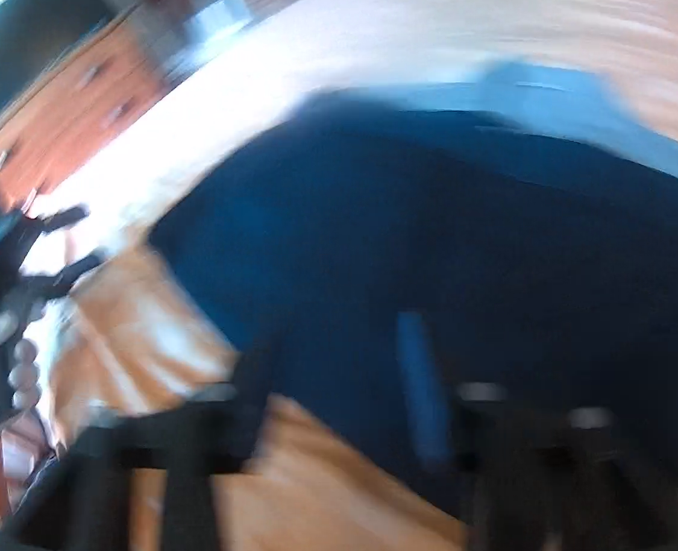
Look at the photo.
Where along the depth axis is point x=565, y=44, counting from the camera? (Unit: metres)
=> 0.349
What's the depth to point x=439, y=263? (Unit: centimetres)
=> 24.3
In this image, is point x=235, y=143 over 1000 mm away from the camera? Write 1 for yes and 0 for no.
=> 0
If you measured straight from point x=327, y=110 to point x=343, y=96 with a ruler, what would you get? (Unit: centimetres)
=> 3.7
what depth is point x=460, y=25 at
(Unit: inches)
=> 18.2
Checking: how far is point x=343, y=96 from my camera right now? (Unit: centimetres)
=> 42.3
